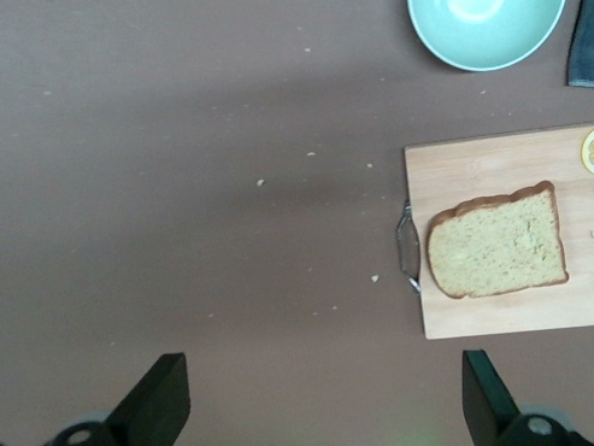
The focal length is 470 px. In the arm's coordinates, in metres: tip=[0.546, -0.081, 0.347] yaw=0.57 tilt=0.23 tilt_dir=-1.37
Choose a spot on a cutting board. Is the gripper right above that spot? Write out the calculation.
Cutting board: at (547, 295)
Spot straight below the gripper: (370, 138)
Offset right in the picture ≈ 0.203 m
Offset up in the picture ≈ -0.178 m
Picture right, in the arm's axes = (cos(yaw), sin(yaw)) = (cos(0.57), sin(0.57)) = (0.842, 0.540)
Picture up, in the arm's axes = (-sin(yaw), cos(yaw)) = (-0.540, 0.842)
Move = offset right × picture right + offset up × picture up = 0.203 × (0.842, 0.540) + (-0.178) × (-0.540, 0.842) = (0.267, -0.040) m
Goal = tip + move = (0.546, -0.081) + (0.267, -0.040) = (0.813, -0.121) m
Length of the move = √(0.267² + (-0.040)²) = 0.270 m
Lined up (within 0.02 m)? 0.270 ≥ 0.02, so no
